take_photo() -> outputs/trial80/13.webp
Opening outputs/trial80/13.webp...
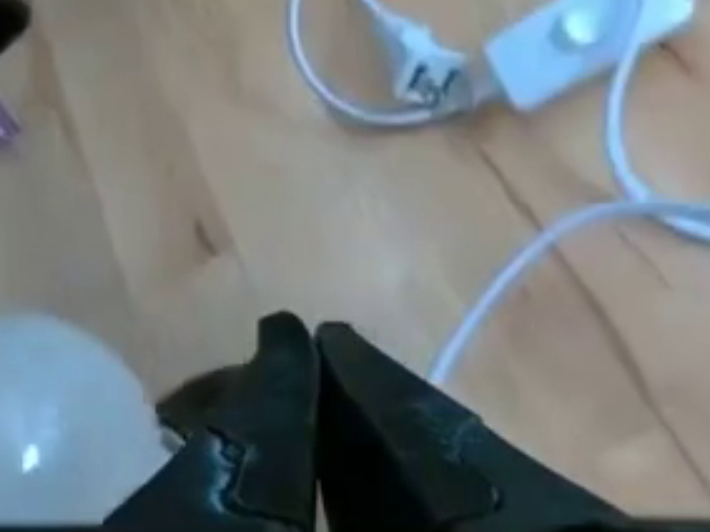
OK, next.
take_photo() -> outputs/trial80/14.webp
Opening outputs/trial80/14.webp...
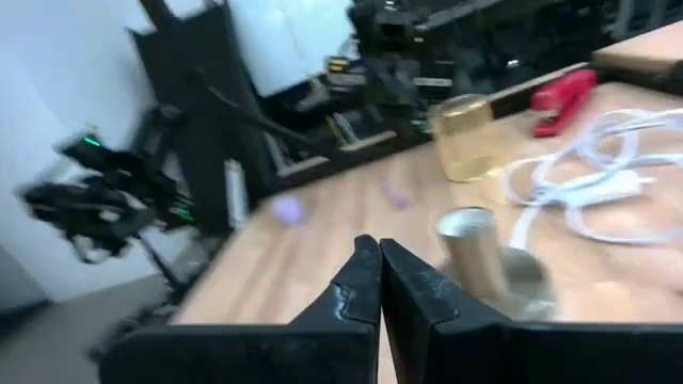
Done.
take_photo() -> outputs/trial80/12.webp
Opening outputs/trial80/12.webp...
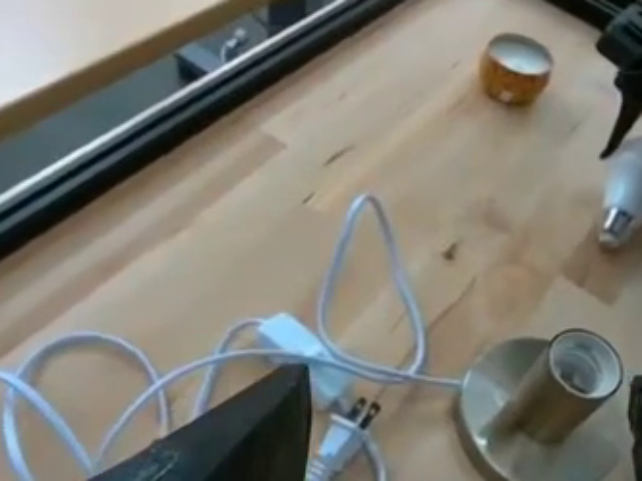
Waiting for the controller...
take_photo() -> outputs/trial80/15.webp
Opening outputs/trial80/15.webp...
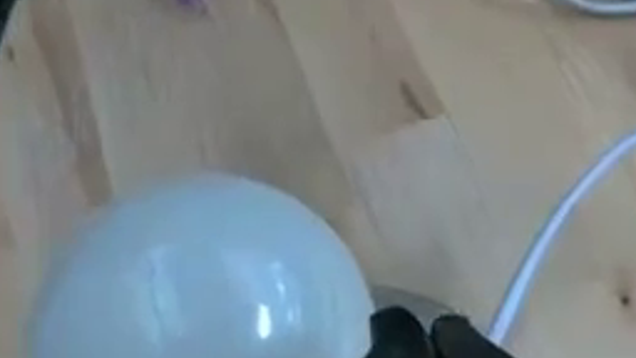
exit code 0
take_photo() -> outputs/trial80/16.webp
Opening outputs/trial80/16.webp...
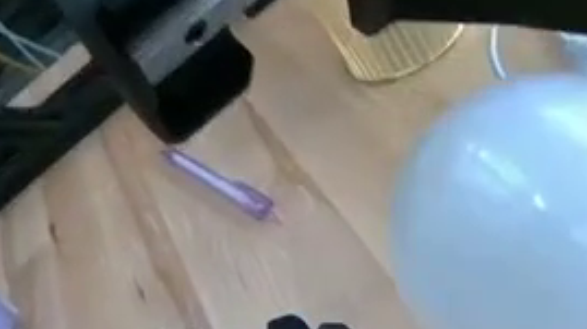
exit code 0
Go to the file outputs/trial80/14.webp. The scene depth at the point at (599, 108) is 53.1 centimetres.
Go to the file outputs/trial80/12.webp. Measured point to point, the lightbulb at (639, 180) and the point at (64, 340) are 39.8 centimetres apart.
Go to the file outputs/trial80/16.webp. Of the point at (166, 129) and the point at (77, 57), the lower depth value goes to the point at (166, 129).
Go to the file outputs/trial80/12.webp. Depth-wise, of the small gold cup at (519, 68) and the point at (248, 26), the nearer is the small gold cup at (519, 68).
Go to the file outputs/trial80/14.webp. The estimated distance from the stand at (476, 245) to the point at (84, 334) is 281.6 centimetres.
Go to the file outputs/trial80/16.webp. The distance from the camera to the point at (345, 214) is 35.8 centimetres.
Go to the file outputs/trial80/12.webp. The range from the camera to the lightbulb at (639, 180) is 44.2 centimetres.
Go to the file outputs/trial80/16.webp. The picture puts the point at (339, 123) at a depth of 41.0 centimetres.
